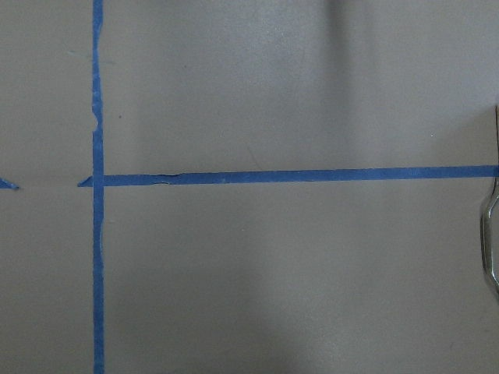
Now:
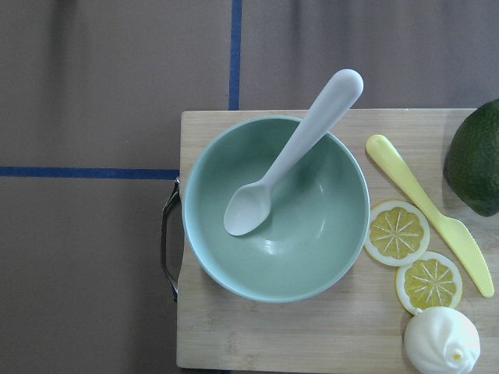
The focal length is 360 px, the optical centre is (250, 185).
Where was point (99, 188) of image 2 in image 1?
[401, 191]
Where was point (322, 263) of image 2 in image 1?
out of view
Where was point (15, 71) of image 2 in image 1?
[287, 59]
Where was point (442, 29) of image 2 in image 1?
out of view
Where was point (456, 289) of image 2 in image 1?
out of view
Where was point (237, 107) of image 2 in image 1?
out of view
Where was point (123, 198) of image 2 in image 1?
[431, 200]
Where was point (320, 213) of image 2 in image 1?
out of view
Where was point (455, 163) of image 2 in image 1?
out of view
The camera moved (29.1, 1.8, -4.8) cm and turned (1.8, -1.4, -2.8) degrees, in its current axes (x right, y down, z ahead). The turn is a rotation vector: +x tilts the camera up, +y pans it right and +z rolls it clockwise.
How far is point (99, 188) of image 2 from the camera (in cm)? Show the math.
Match in image 1: (401, 191)
Lens distortion: small
Without the rotation = (401, 191) rotated by (-1.8, 1.4, 2.8) degrees = (411, 210)
Disparity in x = 411 - 99 = 312 px
Pixels from centre = 411 - 250 = 161 px
Depth = (focal length * move right - pixels from centre * move ahead) / disparity = (360 * 29.1 - 161 * (-4.8)) / 312 = (10476 - (-772.8)) / 312 = 11248.8 / 312 = 36.1 cm
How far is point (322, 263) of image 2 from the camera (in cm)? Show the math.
Match in image 1: out of view, so can't triangulate
Depth by eye: about 27.5 cm
